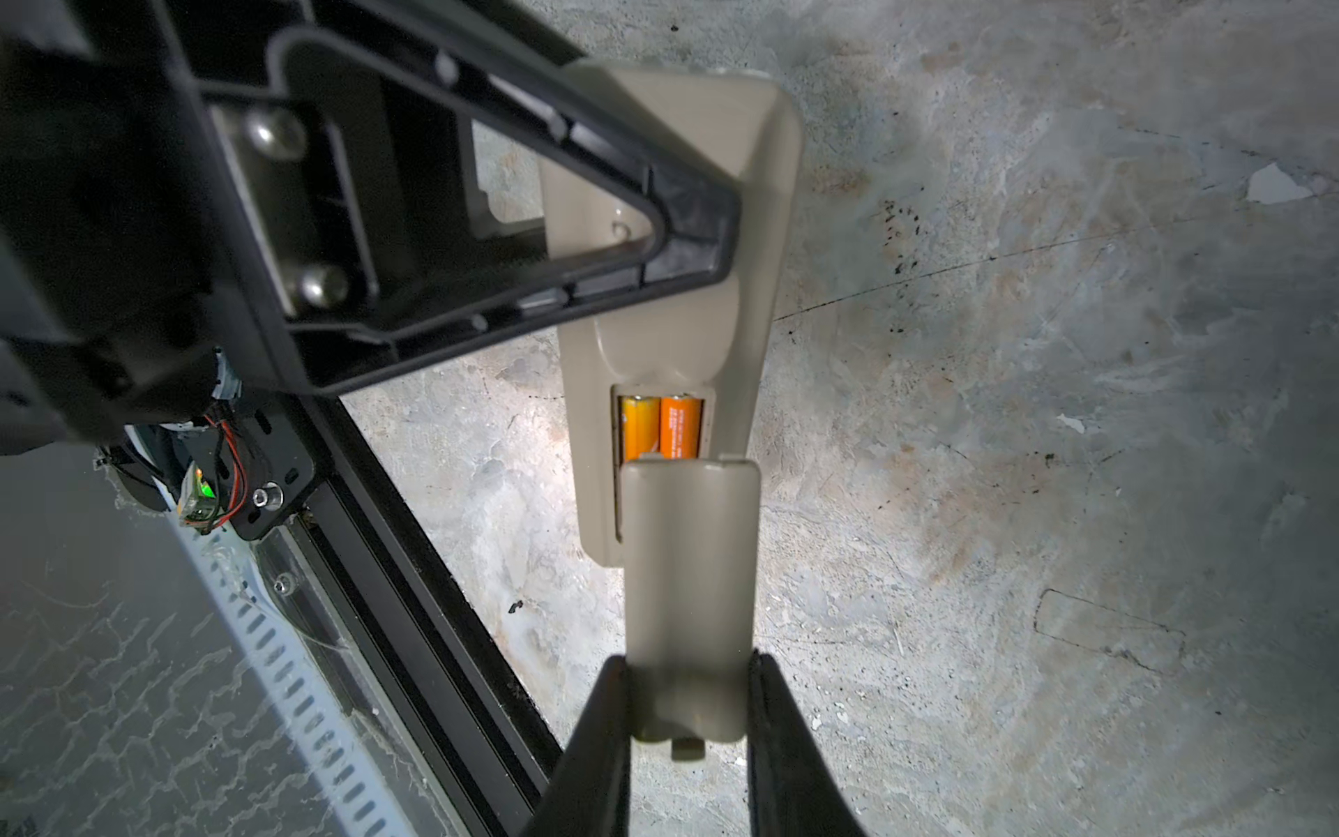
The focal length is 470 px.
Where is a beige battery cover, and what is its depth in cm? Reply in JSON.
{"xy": [689, 566], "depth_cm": 8.4}
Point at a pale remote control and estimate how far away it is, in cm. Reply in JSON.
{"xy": [761, 182], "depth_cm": 8.5}
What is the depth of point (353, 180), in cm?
7.2
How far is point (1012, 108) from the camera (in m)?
0.204
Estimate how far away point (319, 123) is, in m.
0.067
